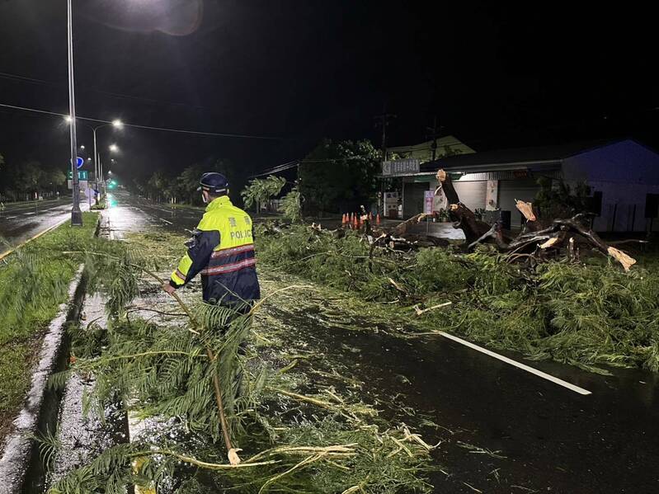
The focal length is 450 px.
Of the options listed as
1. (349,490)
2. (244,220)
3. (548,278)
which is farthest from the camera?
(548,278)

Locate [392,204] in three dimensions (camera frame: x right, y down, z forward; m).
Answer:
(4.77, -3.26, 34.44)

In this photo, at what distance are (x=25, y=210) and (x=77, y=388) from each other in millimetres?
42707

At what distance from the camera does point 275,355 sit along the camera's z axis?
16.4 feet

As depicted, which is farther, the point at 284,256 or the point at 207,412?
the point at 284,256

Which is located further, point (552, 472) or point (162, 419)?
point (162, 419)

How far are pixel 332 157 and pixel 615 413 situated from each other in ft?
106

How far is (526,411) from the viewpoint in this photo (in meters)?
3.81

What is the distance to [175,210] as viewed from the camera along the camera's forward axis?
4655 centimetres

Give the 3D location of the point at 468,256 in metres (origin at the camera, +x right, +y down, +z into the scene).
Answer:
(2.39, 0.17, 7.76)

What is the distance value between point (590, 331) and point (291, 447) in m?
4.14

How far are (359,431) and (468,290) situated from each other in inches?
169

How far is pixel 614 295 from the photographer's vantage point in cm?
572

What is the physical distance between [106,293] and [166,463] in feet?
5.42

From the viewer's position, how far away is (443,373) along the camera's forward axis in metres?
4.66

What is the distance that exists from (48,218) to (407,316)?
90.1ft

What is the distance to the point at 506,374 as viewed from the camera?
464 centimetres

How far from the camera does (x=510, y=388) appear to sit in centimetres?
430

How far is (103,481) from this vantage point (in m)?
2.46

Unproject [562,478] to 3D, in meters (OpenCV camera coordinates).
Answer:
(1.48, 1.47, 2.87)

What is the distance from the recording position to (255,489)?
268cm

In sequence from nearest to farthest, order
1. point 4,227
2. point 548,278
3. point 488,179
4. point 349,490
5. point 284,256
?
point 349,490 → point 548,278 → point 284,256 → point 4,227 → point 488,179
